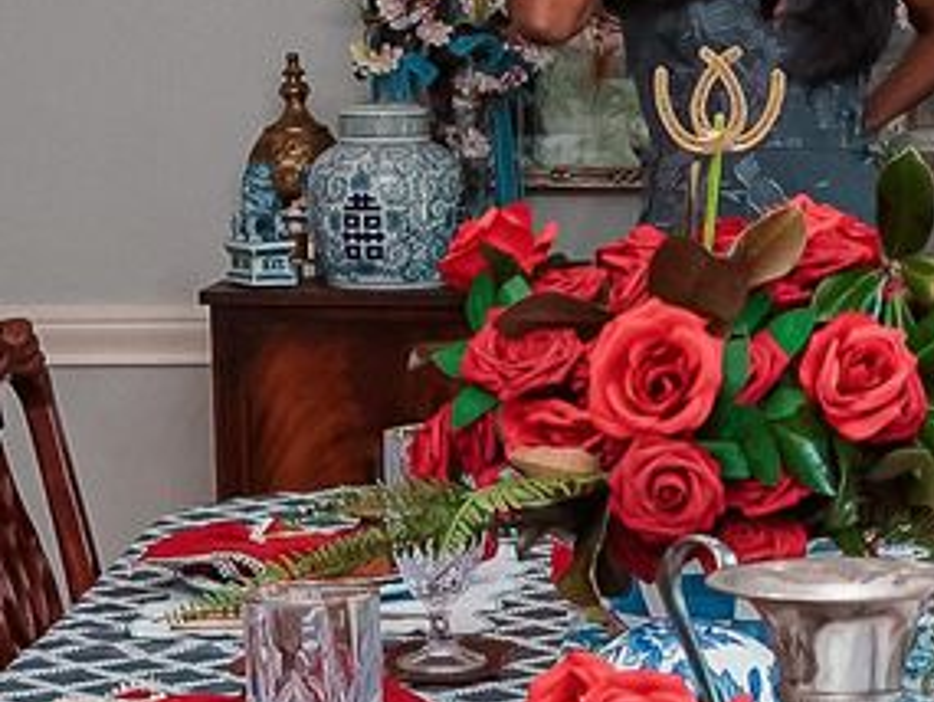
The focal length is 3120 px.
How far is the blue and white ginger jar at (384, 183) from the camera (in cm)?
378.5
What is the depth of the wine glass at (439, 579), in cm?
219.1
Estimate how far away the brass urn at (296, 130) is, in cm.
393.6
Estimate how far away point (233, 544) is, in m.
2.613
